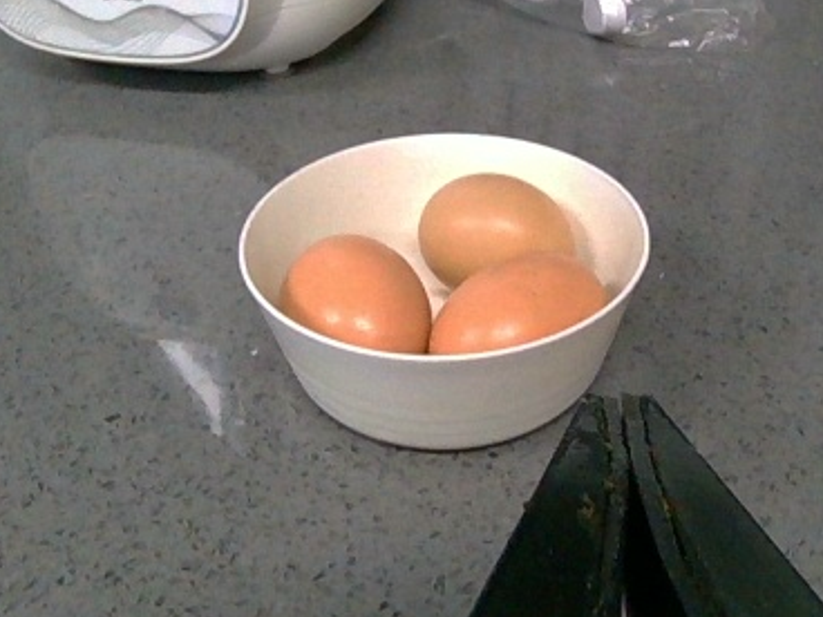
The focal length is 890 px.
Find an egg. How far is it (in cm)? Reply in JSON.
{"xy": [352, 289], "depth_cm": 24.8}
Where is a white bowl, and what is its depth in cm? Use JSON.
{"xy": [417, 401], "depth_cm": 22.8}
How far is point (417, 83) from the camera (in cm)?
48.6
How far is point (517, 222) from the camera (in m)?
0.283
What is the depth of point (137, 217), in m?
0.360
